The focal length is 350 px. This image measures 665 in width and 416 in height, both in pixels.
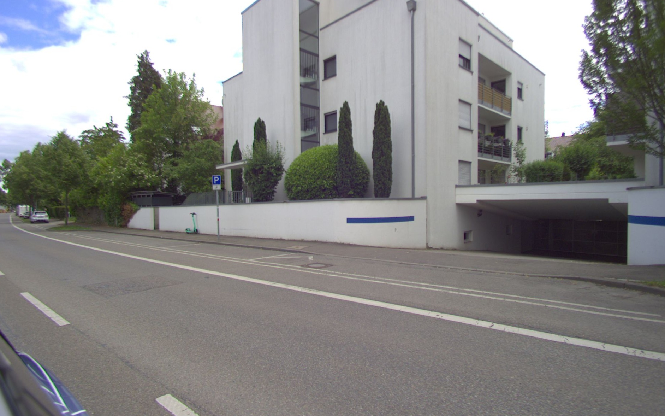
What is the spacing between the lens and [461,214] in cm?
1703

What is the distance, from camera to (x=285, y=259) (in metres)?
11.0

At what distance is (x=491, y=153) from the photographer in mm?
20555

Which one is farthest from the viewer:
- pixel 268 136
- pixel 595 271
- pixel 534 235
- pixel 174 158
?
pixel 174 158

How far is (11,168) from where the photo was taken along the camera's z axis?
166 feet

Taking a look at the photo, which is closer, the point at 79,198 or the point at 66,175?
the point at 66,175

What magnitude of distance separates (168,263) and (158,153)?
2100cm

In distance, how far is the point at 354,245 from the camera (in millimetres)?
13016

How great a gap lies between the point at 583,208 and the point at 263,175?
14.0m

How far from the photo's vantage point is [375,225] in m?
13.1

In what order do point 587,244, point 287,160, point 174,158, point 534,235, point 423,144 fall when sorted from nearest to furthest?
point 423,144, point 287,160, point 587,244, point 534,235, point 174,158

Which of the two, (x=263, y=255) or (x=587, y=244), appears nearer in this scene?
(x=263, y=255)

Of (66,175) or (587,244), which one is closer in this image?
(587,244)

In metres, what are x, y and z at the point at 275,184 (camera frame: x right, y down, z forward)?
(-2.78, -1.10, 17.05)

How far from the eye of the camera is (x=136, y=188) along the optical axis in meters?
27.1

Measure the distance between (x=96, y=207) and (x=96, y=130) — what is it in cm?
1143

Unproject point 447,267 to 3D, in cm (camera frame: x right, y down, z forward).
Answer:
(287, 144, 880)

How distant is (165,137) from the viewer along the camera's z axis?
27663mm

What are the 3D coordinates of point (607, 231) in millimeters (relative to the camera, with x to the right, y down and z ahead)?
(17211, 1421, 22250)

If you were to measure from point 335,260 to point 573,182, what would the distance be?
961cm

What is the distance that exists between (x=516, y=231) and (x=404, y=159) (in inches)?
430

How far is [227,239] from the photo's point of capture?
16922mm

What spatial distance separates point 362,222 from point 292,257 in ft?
10.1
